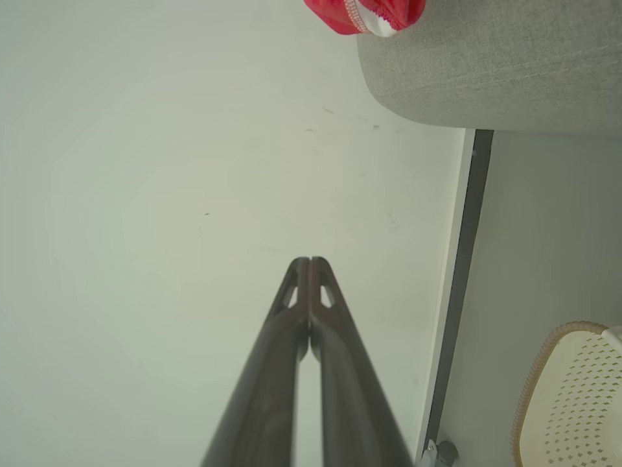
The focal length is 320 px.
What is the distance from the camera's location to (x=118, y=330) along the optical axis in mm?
710

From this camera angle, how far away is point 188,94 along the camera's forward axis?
0.554 metres

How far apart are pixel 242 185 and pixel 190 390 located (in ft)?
1.821

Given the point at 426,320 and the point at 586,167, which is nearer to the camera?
the point at 586,167

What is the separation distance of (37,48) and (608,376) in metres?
0.956

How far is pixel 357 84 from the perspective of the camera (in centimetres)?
56.7

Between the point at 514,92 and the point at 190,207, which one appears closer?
the point at 514,92

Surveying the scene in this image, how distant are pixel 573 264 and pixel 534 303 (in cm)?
11.2

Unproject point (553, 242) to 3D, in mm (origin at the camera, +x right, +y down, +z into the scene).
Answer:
(407, 15, 506)

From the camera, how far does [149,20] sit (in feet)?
1.679

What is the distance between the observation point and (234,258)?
0.672 metres

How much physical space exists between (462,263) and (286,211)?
1.380ft

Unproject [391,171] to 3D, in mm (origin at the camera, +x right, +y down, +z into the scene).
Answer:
(160, -123, 627)

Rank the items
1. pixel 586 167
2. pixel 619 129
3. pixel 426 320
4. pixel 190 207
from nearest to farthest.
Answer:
pixel 619 129 < pixel 586 167 < pixel 190 207 < pixel 426 320

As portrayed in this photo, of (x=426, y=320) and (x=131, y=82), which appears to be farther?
(x=426, y=320)

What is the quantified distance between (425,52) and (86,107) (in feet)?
1.823

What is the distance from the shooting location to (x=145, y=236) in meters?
0.639

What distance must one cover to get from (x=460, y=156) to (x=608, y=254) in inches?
11.96

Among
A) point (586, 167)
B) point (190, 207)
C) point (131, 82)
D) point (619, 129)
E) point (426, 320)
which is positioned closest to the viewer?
point (619, 129)

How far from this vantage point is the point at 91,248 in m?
0.636

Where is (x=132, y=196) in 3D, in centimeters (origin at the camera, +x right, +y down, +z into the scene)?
(-33.4, -7.0, 60.8)

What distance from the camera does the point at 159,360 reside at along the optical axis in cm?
75.2

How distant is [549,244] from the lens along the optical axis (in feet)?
1.686
